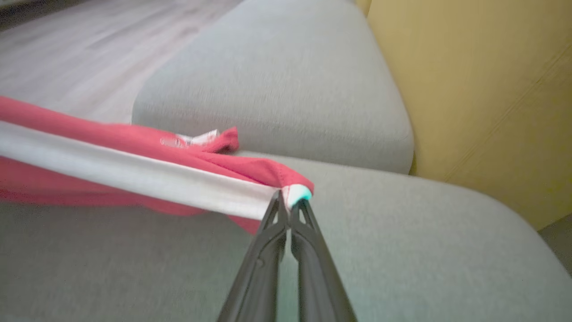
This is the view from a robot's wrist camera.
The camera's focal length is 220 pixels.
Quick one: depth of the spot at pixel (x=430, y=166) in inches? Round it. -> 16
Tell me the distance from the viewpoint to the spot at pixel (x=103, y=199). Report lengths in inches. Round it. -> 8
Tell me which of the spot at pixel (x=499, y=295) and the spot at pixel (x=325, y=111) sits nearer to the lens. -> spot at pixel (x=499, y=295)
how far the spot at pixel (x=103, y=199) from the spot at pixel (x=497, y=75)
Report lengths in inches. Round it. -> 20
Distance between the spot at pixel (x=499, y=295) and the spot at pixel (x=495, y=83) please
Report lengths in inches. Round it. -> 11
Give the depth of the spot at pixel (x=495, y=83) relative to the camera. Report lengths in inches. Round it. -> 12
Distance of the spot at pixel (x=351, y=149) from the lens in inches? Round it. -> 15
